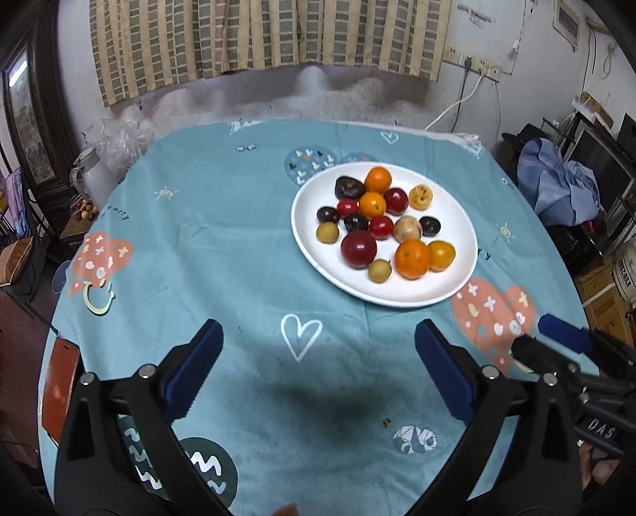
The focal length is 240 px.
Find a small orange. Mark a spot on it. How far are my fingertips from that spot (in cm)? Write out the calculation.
Where the fingertips would meet: at (317, 315), depth ≈ 13.1 cm
Small orange: at (412, 257), depth ≈ 25.6 cm
Forward = object depth − fingertip depth = 25.6 − 13.1 = 12.5 cm
Right of the fingertips ≈ 10.4 cm
Down from the fingertips ≈ -3.0 cm
Total distance = √(forward² + right² + down²) = √(12.5² + 10.4² + (-3.0)²) = 16.5 cm
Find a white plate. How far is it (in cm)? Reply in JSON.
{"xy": [400, 293], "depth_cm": 26.6}
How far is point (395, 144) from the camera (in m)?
0.484
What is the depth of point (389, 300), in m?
0.234
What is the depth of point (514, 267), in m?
0.286
